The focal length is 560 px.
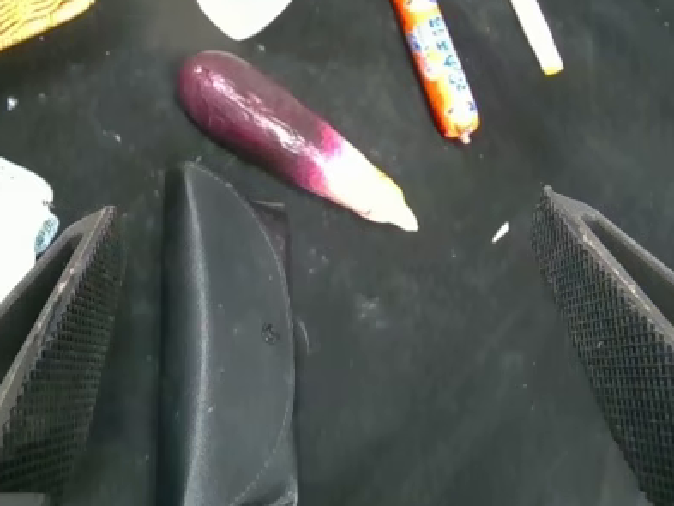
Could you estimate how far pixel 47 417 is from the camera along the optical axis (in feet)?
0.264

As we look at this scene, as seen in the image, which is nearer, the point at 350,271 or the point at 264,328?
the point at 264,328

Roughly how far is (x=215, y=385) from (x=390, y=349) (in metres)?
0.123

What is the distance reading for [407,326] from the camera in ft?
1.124

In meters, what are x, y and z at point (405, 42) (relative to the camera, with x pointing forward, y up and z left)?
(0.419, 0.159, -0.051)

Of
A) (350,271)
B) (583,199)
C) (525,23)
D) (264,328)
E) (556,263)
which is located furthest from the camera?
(525,23)

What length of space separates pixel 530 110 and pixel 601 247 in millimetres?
384

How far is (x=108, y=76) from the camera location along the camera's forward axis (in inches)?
11.98

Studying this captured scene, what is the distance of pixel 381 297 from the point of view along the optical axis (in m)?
0.341

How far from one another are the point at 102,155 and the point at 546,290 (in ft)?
1.002

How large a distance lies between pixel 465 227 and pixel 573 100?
184 mm

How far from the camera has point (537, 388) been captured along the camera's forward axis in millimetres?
373

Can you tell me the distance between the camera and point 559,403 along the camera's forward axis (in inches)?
14.84

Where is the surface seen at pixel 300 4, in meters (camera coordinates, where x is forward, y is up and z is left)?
(0.385, 0.176, 0.026)

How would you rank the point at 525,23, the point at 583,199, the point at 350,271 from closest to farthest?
1. the point at 350,271
2. the point at 583,199
3. the point at 525,23

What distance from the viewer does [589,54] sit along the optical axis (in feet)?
1.691

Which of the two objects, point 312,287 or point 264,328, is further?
point 312,287

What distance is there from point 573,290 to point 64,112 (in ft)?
0.901

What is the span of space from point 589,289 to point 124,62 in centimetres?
29.3

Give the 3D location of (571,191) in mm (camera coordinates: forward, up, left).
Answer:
(447, 48, -181)

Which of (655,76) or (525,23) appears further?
(655,76)

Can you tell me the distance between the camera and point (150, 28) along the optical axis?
0.326 metres

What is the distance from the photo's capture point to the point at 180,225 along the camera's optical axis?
0.269 meters
